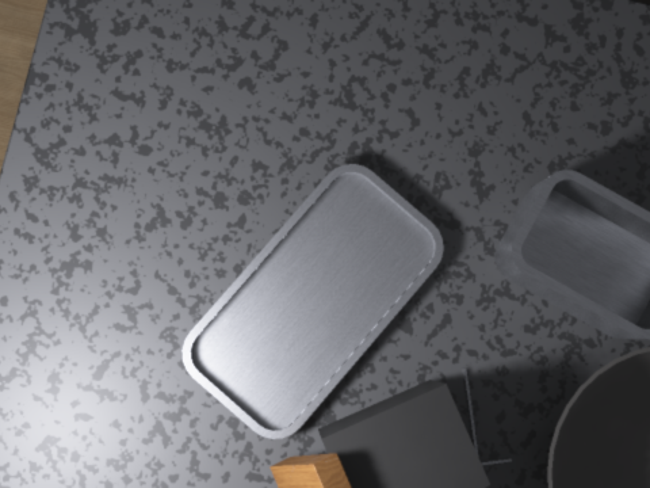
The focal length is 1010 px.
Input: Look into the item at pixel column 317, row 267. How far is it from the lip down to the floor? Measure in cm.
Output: 1.0
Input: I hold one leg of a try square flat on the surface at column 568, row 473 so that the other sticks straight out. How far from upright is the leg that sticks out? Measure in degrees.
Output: 48
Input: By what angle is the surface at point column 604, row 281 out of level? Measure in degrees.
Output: 0
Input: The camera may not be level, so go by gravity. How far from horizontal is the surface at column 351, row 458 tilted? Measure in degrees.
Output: 0
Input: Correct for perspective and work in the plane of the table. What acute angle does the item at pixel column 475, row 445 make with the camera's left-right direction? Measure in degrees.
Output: 83
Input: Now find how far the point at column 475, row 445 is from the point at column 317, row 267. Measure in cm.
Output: 18.3
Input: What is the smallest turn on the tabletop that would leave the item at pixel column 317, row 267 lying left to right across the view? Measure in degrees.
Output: 49
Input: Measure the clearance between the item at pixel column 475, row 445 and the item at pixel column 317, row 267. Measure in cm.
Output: 6.7
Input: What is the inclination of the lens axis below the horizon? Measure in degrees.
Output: 84
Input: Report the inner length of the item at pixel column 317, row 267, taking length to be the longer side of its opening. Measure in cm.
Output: 19.7
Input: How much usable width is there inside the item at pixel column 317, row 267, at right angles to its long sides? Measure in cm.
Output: 9.8
